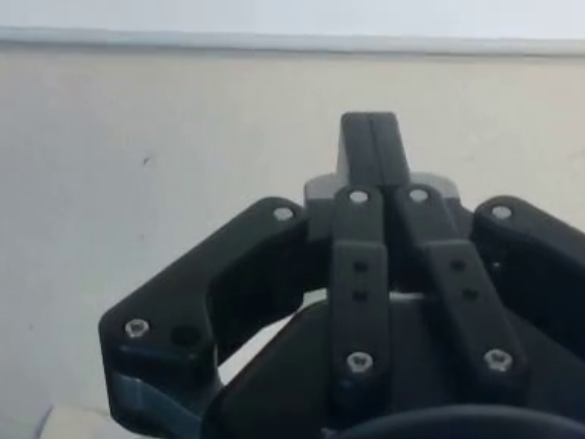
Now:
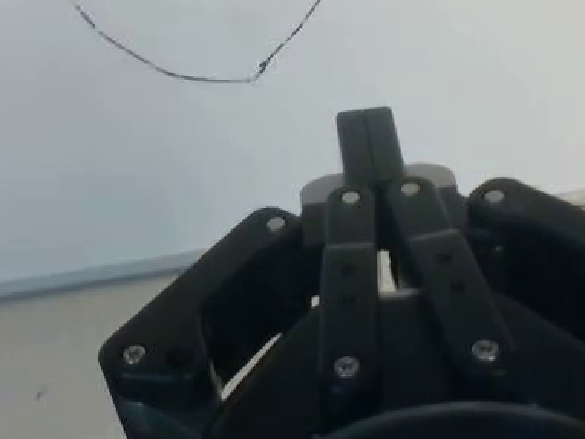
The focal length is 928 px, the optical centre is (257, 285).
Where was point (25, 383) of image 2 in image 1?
[137, 144]
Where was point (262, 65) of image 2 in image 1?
out of view
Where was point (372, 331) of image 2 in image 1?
moved
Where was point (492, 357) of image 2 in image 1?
moved
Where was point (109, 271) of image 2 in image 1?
[253, 40]
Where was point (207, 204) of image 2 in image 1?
out of view
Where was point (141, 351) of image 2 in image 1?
moved
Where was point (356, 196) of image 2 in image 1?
moved
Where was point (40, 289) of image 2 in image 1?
[183, 46]
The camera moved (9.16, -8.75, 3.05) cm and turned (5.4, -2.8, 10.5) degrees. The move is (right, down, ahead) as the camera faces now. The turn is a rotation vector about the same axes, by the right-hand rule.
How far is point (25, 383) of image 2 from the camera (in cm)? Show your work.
Match in image 1: (137, 144)
Lens distortion: small
Corrected for the turn = (137, 144) rotated by (-5.4, 2.8, -10.5) degrees = (168, 252)
Disparity in x = 168 - 25 = 143 px
Pixels from centre = 168 - 257 = -89 px
Depth = (focal length * move right - pixels from centre * move ahead) / disparity = (928 * 9.16 - (-89) * 3.05) / 143 = (8500.48 - (-271.45)) / 143 = 8771.93 / 143 = 61.3 cm
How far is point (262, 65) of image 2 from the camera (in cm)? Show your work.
Match in image 1: out of view, so can't triangulate
Depth ~ 47.2 cm
